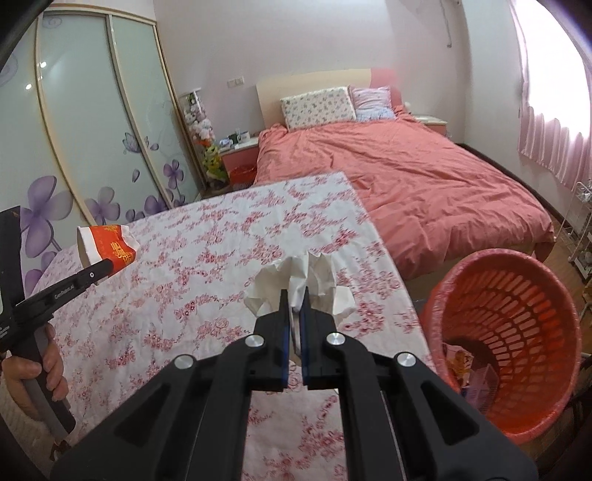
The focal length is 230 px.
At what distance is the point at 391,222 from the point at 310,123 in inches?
63.01

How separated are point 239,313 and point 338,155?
123.8 cm

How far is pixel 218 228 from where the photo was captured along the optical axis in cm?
41.0

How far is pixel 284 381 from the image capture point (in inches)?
2.43

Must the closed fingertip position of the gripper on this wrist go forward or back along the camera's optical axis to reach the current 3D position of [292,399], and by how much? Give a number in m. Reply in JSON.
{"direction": "forward", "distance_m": 0.040}

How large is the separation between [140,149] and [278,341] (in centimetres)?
198.3

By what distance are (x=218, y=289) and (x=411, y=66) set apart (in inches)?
113.15

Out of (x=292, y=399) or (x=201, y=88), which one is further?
(x=201, y=88)

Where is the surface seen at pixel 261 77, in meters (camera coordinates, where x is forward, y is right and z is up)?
(1.865, -0.339, 1.677)

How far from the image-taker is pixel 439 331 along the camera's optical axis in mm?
192

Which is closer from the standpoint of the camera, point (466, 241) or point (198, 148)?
point (466, 241)

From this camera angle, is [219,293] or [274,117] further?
[274,117]

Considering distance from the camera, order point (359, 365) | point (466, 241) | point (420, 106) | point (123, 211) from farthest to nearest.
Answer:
point (420, 106) → point (123, 211) → point (466, 241) → point (359, 365)

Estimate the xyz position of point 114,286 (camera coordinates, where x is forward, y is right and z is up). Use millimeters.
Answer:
(336, -352, -88)

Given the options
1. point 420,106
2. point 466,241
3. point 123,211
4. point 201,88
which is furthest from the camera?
point 420,106

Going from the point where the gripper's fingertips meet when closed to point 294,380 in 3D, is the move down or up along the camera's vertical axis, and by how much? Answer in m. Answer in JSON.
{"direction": "down", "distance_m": 0.093}

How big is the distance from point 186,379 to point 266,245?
0.955 ft

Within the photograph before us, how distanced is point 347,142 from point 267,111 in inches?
41.57

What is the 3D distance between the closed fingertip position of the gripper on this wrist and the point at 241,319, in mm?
146

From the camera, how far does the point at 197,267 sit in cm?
33.5

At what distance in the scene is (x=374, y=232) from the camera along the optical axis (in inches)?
12.58

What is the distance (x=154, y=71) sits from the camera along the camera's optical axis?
1443mm

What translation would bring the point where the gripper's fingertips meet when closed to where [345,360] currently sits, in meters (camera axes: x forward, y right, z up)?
(-0.065, 0.015, -0.001)

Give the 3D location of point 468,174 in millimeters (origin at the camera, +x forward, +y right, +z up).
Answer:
(884, 899, 348)

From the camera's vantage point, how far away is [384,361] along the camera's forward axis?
68 mm

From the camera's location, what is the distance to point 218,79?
1830 mm

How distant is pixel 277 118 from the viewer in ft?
6.787
